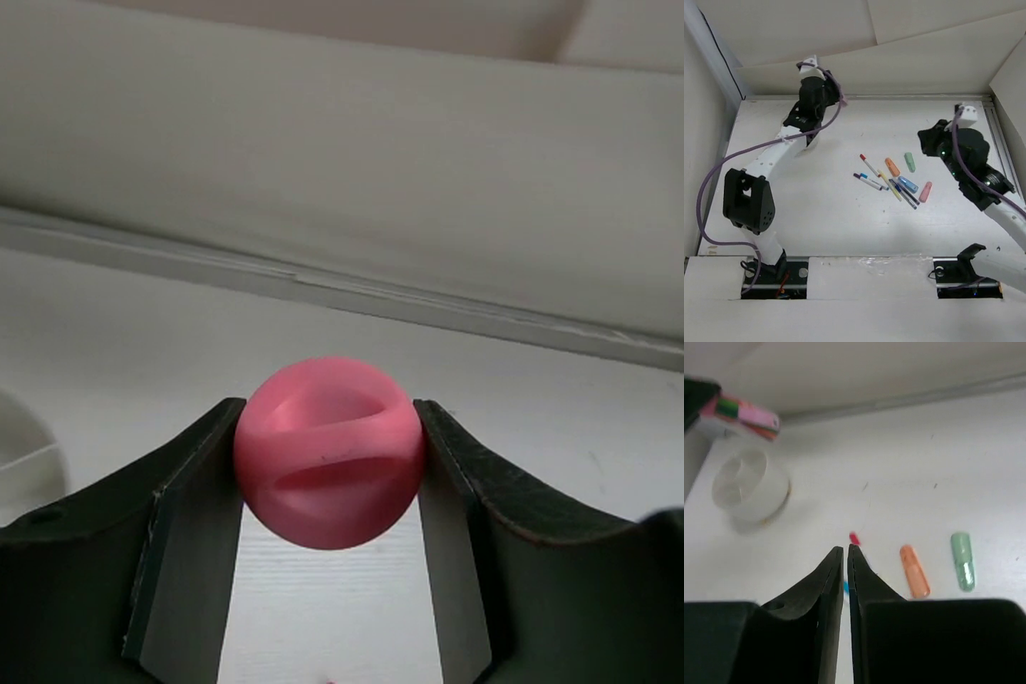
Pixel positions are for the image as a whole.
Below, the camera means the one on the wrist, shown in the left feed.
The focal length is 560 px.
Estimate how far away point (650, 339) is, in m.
0.683
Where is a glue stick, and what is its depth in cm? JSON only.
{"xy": [326, 455], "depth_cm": 11.1}
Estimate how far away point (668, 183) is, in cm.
42.3
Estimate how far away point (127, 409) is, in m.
0.402
